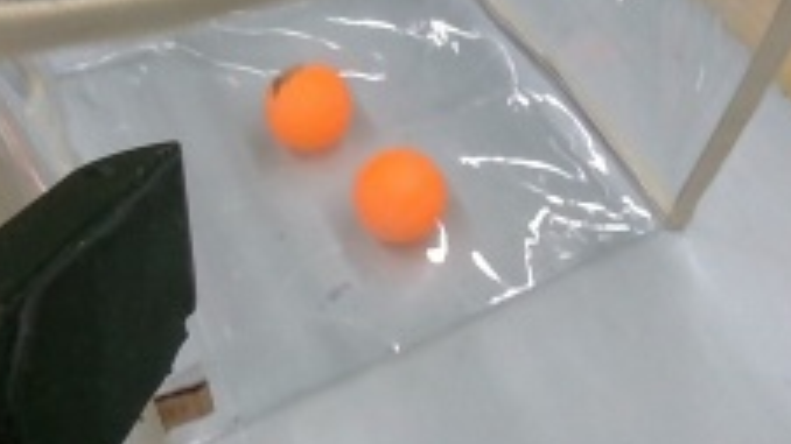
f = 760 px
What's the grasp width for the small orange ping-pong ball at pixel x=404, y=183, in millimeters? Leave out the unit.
40
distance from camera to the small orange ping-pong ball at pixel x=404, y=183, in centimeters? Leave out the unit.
32.7
